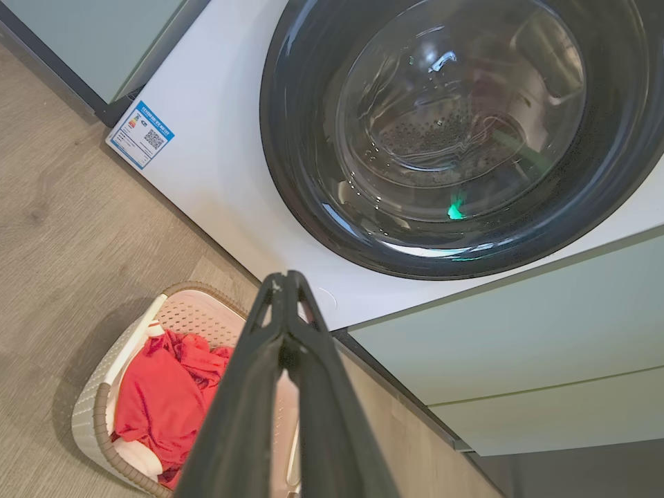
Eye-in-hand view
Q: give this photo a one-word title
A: laundry
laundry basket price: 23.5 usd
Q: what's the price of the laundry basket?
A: the laundry basket costs 23.5 usd.
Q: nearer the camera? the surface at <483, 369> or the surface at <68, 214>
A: The surface at <68, 214> is closer.
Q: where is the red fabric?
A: it's in the basket on the floor.
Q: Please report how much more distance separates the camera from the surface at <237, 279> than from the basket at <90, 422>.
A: The gap is 40.5 centimetres.
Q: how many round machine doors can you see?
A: just one
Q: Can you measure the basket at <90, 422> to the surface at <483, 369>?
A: roughly 80.8 centimetres
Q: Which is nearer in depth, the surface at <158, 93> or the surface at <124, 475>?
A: The closer one is the surface at <124, 475>.
